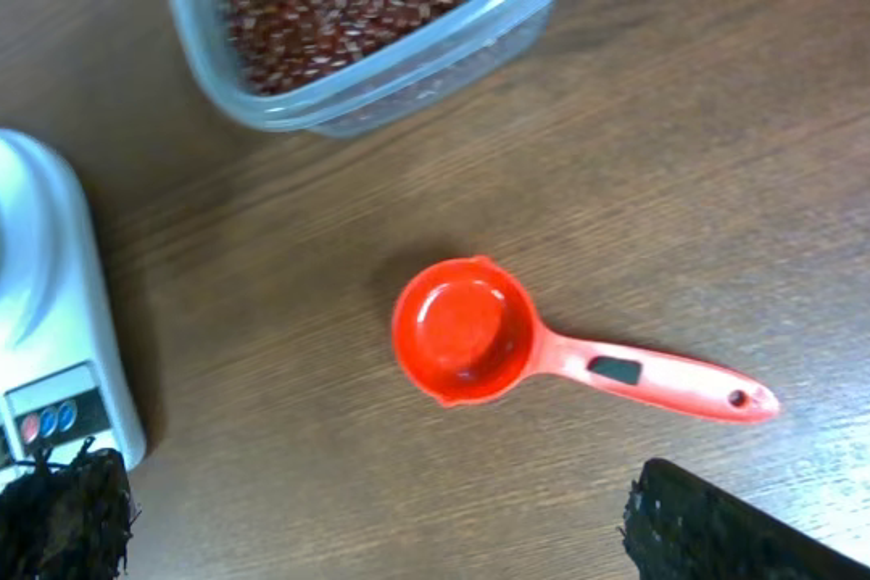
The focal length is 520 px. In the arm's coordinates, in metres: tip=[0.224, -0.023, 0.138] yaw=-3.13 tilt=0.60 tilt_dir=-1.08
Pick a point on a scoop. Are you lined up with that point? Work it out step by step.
Scoop: pixel (476, 340)
Spot straight below the gripper: (479, 402)
Gap right in the picture ≈ -0.003 m
Gap up in the picture ≈ 0.025 m
Picture right, in the arm's axes = (cos(yaw), sin(yaw)) = (cos(-3.13), sin(-3.13)) = (-1.000, -0.012)
Picture up, in the arm's axes = (-sin(yaw), cos(yaw)) = (0.012, -1.000)
Move = gap right * picture right + gap up * picture up = -0.003 * (-1.000, -0.012) + 0.025 * (0.012, -1.000) = (0.003, -0.025) m
Goal = tip + move = (0.224, -0.023) + (0.003, -0.025) = (0.227, -0.048) m
Length of the move = sqrt(0.003^2 + (-0.025)^2) = 0.025 m
Lined up (within 0.02 m)? 0.025 >= 0.02, so no
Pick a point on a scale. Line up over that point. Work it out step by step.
Scale: pixel (13, 384)
Spot straight below the gripper: (479, 402)
Gap right in the picture ≈ -0.262 m
Gap up in the picture ≈ -0.001 m
Picture right, in the arm's axes = (cos(yaw), sin(yaw)) = (cos(-3.13), sin(-3.13)) = (-1.000, -0.012)
Picture up, in the arm's axes = (-sin(yaw), cos(yaw)) = (0.012, -1.000)
Move = gap right * picture right + gap up * picture up = -0.262 * (-1.000, -0.012) + (-0.001) * (0.012, -1.000) = (0.262, 0.004) m
Goal = tip + move = (0.224, -0.023) + (0.262, 0.004) = (0.486, -0.019) m
Length of the move = sqrt(0.262^2 + 0.004^2) = 0.262 m
Lined up to begin with (within 0.02 m)? 0.262 >= 0.02, so no
